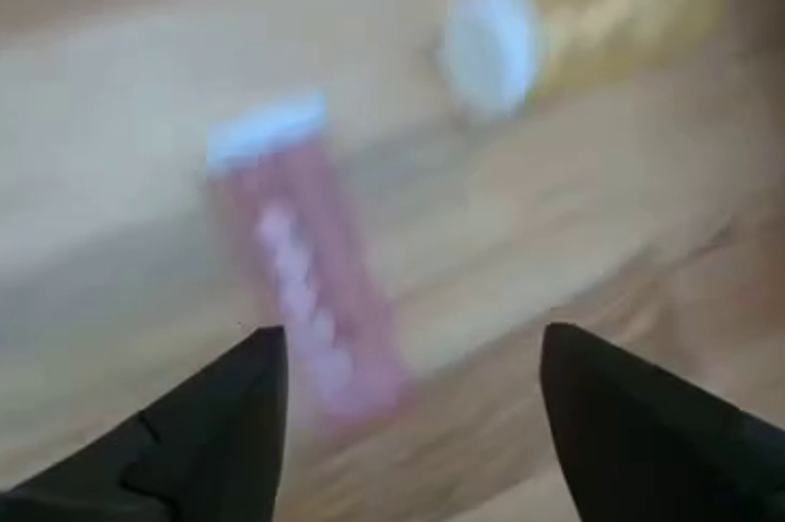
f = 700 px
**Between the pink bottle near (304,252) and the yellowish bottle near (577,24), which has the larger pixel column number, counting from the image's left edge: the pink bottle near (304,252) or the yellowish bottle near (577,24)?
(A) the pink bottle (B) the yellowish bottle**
B

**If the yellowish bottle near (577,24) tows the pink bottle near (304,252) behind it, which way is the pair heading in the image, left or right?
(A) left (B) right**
B

